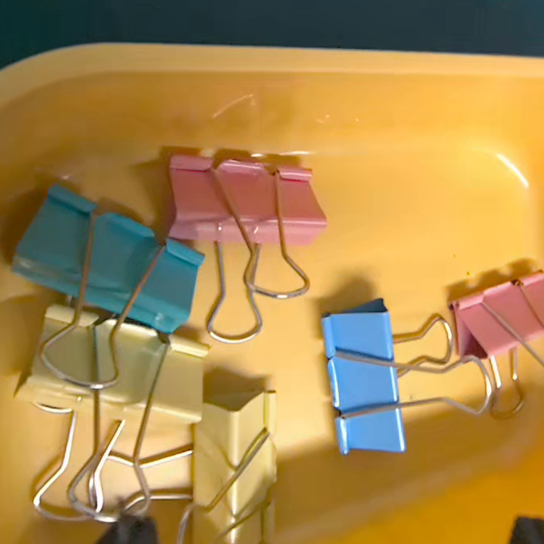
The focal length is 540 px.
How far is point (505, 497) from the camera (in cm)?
21.1
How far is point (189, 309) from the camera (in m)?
0.165
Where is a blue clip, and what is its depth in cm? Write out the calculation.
Position in the image: (363, 383)
Opposite edges: (353, 308), (373, 451)
Apparent span = √((373 − 353)² + (451 − 308)²) = 144 px
Actual span ≈ 5.1 cm
Depth = focal length × actual span ÷ apparent span = 540 × 5.1 ÷ 144 = 19.1 cm
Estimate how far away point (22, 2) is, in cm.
16.3
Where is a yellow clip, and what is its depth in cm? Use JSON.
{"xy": [233, 477], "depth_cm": 17.1}
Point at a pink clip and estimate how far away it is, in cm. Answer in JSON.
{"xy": [248, 199], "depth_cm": 17.7}
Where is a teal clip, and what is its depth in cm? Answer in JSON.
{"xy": [104, 266], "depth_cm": 15.8}
